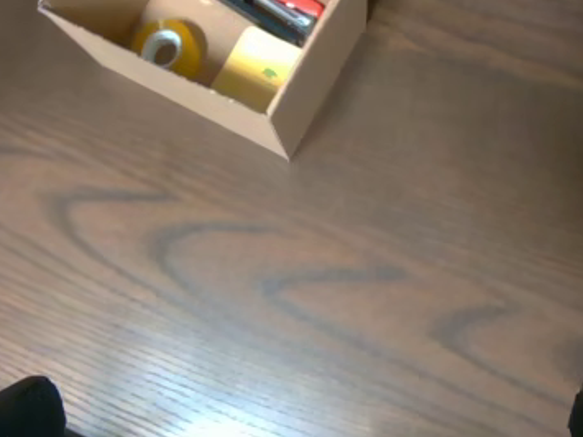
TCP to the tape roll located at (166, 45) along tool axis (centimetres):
41
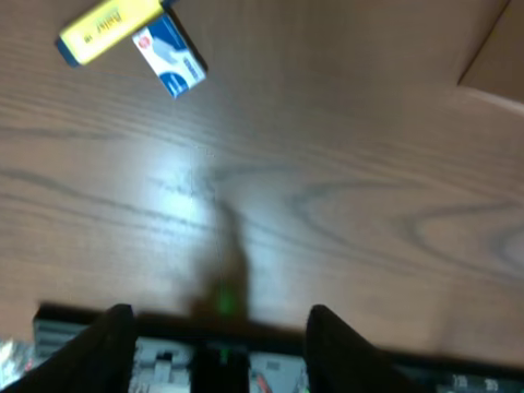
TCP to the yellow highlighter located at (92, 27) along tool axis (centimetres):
21
